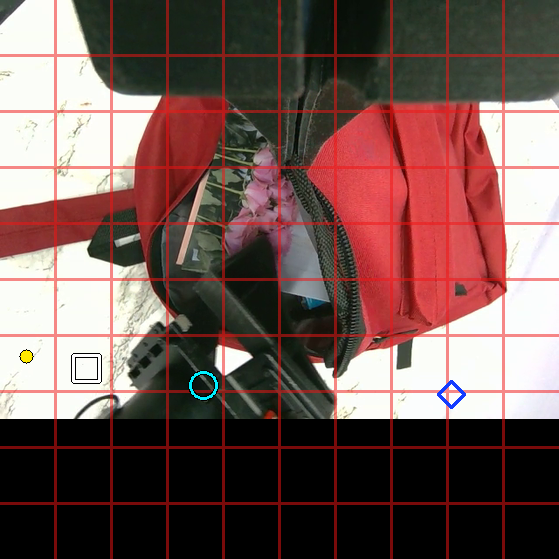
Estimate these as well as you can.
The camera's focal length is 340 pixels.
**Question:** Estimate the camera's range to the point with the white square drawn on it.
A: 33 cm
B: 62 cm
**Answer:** A

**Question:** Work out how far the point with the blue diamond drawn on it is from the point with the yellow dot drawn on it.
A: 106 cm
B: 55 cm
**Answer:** B

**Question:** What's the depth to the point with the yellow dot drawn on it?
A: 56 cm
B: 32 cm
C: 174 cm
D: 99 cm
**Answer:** B

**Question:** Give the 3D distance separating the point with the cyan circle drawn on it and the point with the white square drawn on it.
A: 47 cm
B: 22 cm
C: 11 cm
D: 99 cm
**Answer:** B

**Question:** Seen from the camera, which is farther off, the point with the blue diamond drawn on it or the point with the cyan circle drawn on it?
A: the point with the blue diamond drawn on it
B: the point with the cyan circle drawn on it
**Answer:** A

